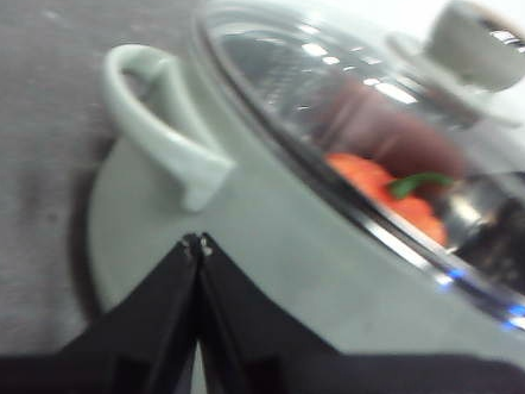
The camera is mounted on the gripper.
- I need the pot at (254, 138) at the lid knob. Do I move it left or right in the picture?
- Right
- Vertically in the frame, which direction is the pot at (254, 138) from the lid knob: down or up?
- Down
